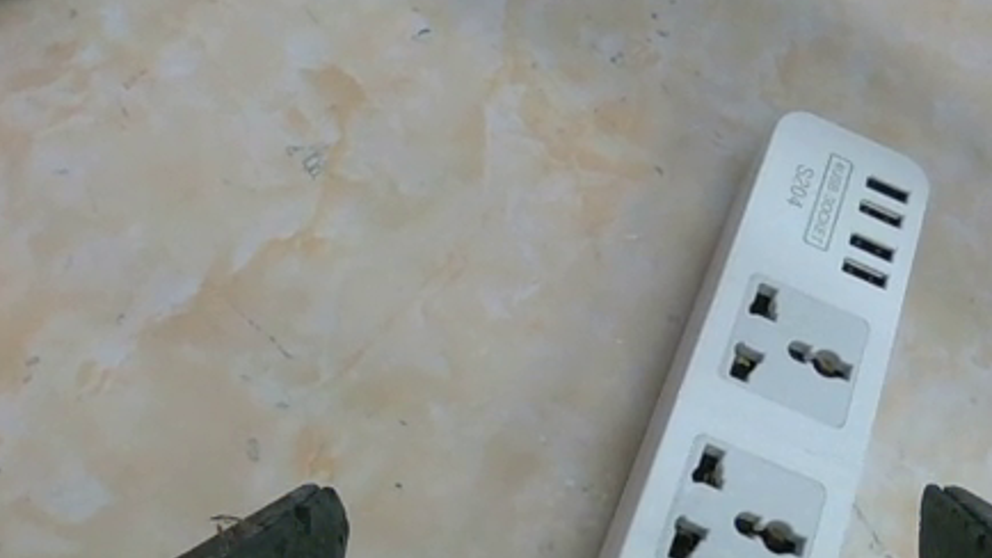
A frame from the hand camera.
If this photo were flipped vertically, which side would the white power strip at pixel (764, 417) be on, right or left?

right

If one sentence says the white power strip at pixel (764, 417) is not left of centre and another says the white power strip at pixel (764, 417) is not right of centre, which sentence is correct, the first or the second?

the first

